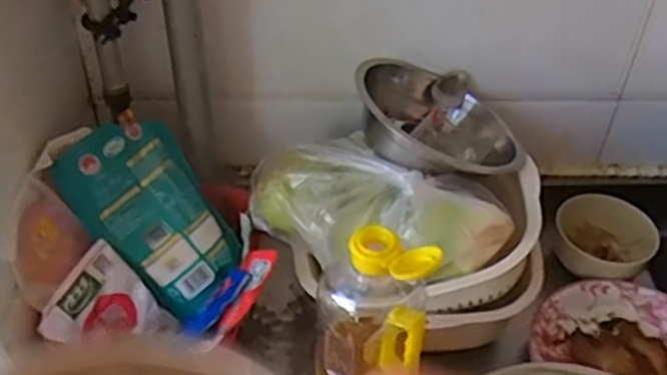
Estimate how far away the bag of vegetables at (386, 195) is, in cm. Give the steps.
Opposite edges: (251, 181), (499, 251)
True size ≈ 23.4 cm
Apparent size = √((499 − 251)² + (251 − 181)²) = 258 px
Focal length ≈ 700 px
Depth = focal length × true size / apparent size = 700 × 23.4 / 258 = 63.5 cm
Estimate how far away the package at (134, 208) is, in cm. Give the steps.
Opposite edges: (89, 132), (209, 297)
True size ≈ 19.3 cm
Apparent size = √((209 − 89)² + (297 − 132)²) = 204 px
Depth = focal length × true size / apparent size = 700 × 19.3 / 204 = 66.2 cm
